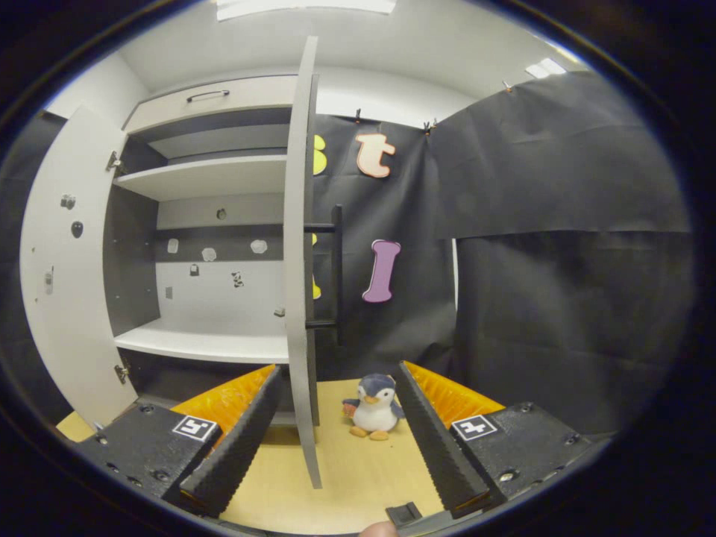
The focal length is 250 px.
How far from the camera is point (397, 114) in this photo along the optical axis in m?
1.087

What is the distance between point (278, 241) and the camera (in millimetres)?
662

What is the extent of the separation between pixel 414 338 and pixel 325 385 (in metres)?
0.486

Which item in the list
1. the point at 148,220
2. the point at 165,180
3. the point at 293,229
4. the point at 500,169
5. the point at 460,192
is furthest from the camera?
the point at 460,192

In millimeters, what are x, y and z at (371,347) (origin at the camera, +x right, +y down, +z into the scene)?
(70, 415, 1053)

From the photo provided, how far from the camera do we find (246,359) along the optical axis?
1.455 ft

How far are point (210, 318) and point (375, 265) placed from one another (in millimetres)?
687

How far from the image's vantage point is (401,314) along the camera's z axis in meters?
1.066

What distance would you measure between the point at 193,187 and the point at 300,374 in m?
0.595

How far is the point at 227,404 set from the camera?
0.281 feet

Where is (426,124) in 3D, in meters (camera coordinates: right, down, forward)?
(0.400, -0.898, 1.058)

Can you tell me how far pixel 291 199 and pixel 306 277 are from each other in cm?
27.6

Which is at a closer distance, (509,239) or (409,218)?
(509,239)

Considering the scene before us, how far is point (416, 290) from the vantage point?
41.99 inches

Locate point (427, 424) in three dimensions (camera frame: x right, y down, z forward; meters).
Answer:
(0.033, 0.078, 0.082)

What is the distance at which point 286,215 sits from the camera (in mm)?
172

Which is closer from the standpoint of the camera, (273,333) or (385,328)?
(273,333)

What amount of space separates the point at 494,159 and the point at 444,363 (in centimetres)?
112.4

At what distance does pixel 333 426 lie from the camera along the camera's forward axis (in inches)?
23.78

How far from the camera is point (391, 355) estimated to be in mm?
1077

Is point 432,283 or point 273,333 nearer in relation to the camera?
point 273,333

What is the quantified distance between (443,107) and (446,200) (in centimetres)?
99.5

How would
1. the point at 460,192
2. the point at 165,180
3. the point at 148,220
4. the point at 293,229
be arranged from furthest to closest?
the point at 460,192
the point at 148,220
the point at 165,180
the point at 293,229
